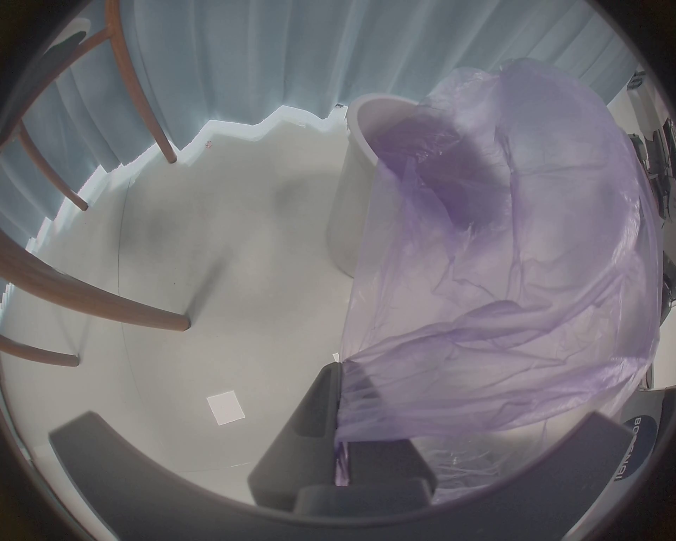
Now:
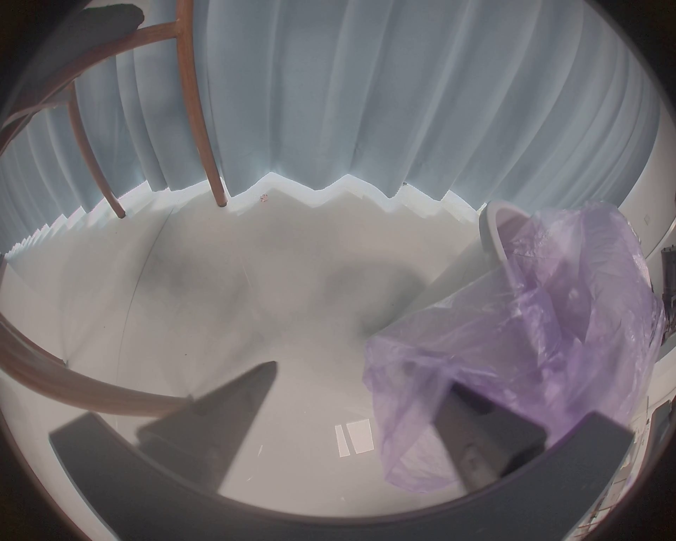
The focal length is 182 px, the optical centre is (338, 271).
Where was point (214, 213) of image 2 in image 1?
[168, 170]
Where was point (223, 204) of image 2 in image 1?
[173, 160]
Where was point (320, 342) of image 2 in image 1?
[278, 241]
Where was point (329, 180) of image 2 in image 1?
[265, 113]
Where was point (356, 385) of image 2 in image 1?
[313, 268]
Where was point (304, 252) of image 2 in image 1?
[252, 178]
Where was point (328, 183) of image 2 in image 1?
[264, 116]
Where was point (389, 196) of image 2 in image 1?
[322, 117]
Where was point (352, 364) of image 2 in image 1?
[307, 253]
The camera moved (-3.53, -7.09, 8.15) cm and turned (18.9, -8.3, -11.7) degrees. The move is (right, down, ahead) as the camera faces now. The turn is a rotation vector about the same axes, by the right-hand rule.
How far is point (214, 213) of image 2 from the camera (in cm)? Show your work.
Same point in image 1: (168, 170)
Lens distortion: too large to triangulate
Depth by eye ~ 36.9 cm
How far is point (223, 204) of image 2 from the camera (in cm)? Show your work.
Same point in image 1: (173, 160)
Lens distortion: too large to triangulate
Depth by eye ~ 37.8 cm
